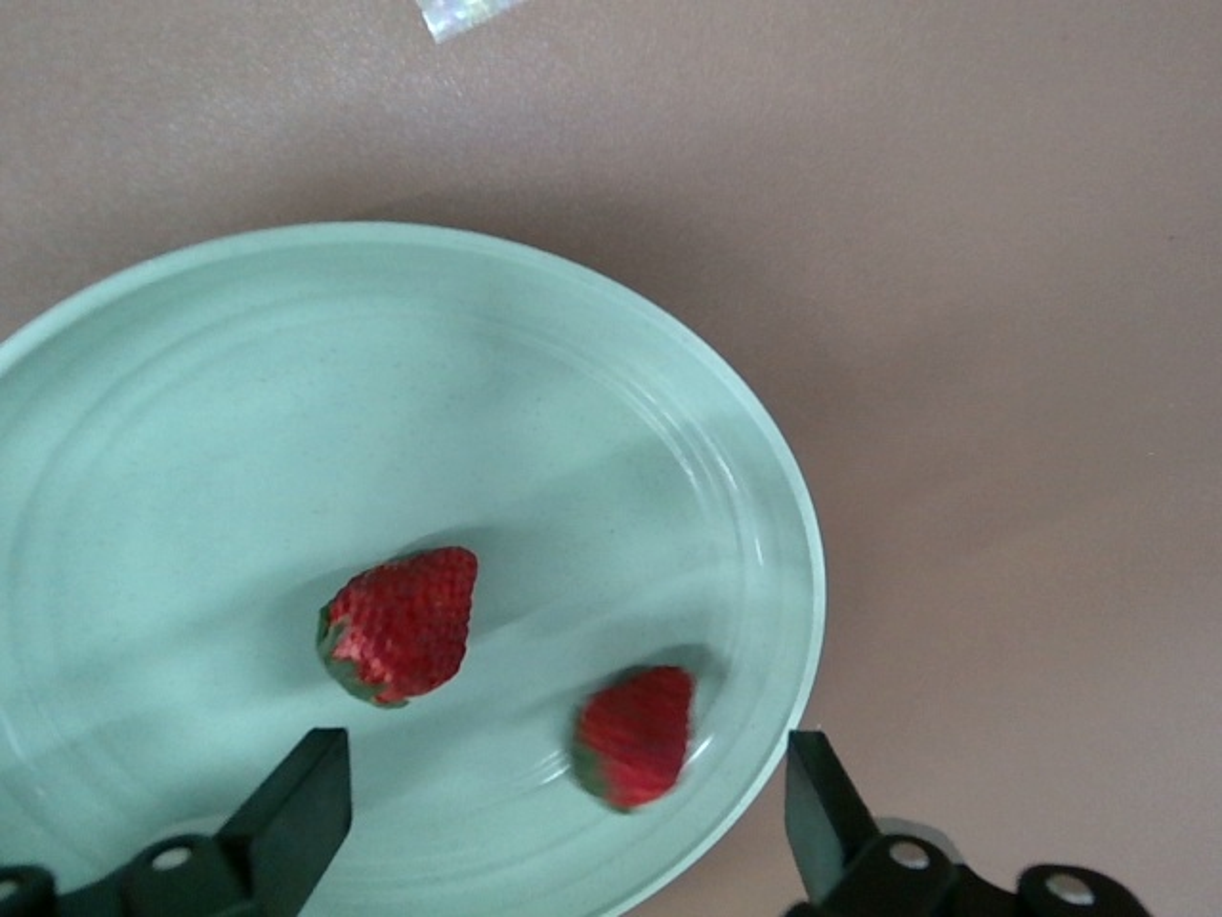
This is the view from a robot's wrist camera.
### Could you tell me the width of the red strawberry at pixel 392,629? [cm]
3.4 centimetres

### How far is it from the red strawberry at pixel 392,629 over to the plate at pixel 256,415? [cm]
5.4 centimetres

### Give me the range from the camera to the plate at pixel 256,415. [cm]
15.6 centimetres

